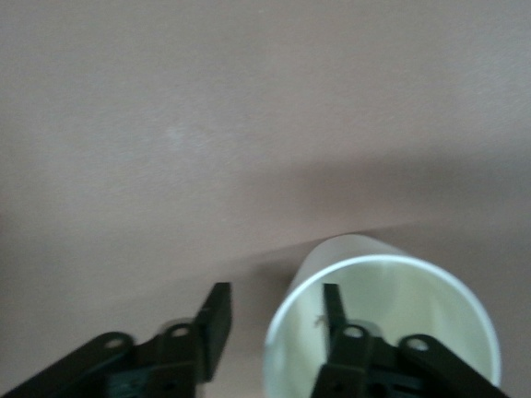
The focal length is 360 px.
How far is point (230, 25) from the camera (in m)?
0.19
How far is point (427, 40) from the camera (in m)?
0.19
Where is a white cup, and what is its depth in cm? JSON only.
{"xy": [392, 289], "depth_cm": 19.4}
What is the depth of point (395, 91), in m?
0.19
